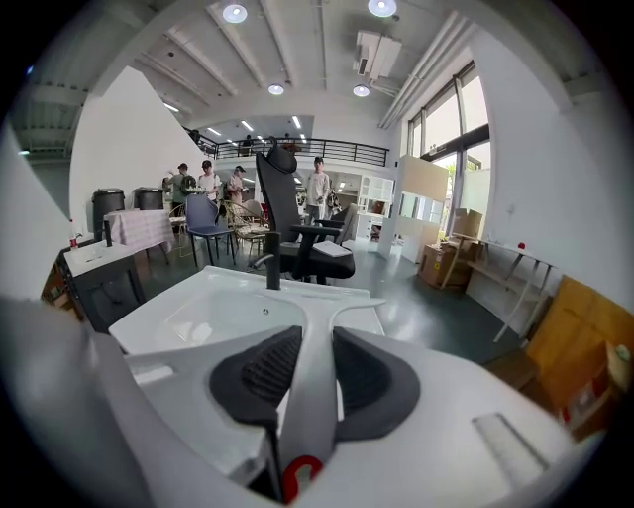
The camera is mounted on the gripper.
Kindly provide the distance between the basin @ (189, 303) and the spot @ (314, 348). (Unit: feet)
=> 1.4
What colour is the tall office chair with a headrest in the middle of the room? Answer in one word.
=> Black
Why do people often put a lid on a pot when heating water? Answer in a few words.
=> So it boils faster
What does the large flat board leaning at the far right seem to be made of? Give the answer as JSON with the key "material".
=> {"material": "wood"}
Does the surface at (425, 151) sit beyond the 23 feet mark from the camera?
=> No.
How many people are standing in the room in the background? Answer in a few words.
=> Four people
The basin @ (189, 303) farther than the spot @ (314, 348) by? (Unit: feet)
=> 0.7
Depth estimate for the surface at (369, 141), please. (Unit: feet)
=> 16.3
